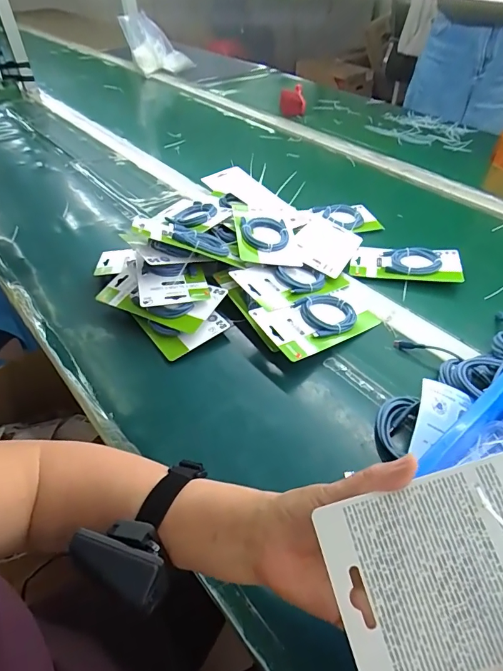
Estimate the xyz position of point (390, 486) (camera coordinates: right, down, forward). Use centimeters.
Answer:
(7.9, 8.7, 23.6)

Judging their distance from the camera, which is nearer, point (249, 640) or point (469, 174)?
point (249, 640)

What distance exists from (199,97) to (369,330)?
1.266 meters

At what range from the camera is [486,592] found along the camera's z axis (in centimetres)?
22.2

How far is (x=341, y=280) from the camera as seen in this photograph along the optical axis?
666 mm

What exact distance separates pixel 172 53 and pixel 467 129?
123.4 centimetres

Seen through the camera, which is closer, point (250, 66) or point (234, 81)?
point (234, 81)

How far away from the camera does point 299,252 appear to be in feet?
2.208

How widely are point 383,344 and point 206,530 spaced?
0.384 m

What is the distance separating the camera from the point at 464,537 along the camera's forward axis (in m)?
0.230

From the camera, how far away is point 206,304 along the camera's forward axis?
59.5cm

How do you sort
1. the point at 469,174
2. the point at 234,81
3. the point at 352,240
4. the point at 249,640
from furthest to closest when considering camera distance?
the point at 234,81 > the point at 469,174 > the point at 352,240 > the point at 249,640

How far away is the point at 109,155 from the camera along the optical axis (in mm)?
1065

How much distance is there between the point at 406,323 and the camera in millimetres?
611

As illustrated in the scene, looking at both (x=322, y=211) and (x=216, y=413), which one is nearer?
(x=216, y=413)

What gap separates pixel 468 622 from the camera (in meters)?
0.219

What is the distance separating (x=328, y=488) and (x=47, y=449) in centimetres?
23.7

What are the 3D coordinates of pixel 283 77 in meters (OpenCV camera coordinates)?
(0.122, -0.998, 1.593)

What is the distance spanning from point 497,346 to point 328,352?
0.222 metres

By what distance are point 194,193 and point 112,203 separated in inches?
8.18

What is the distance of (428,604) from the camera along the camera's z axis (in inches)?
8.80

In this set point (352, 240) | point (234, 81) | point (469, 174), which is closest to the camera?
point (352, 240)

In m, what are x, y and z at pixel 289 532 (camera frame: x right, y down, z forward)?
(0.024, 0.125, 0.261)
